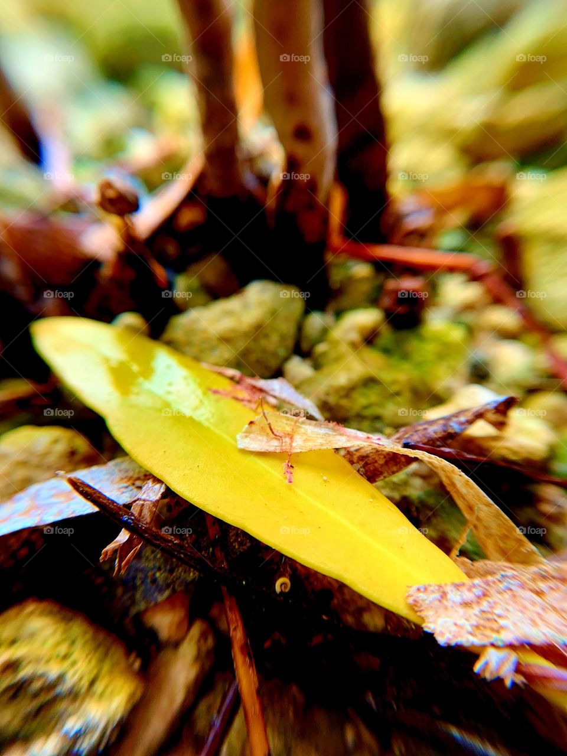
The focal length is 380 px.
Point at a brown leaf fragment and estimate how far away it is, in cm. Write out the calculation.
Location: (450, 475)
Endpoints: (260, 416), (541, 557)
Size in pixels = √((541 - 260)² + (557 - 416)²) = 314 px
Actual size ≈ 3.0 cm
Depth = focal length · actual size / size in pixels = 380 · 3.0 / 314 = 3.6 cm
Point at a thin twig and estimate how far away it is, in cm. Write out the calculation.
Location: (149, 532)
Endpoints: (67, 481), (232, 580)
Size in pixels = √((232 - 67)² + (580 - 481)²) = 192 px
Actual size ≈ 1.6 cm
Depth = focal length · actual size / size in pixels = 380 · 1.6 / 192 = 3.2 cm
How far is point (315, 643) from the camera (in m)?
0.03
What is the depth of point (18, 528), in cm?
3.3
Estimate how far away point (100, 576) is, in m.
0.04
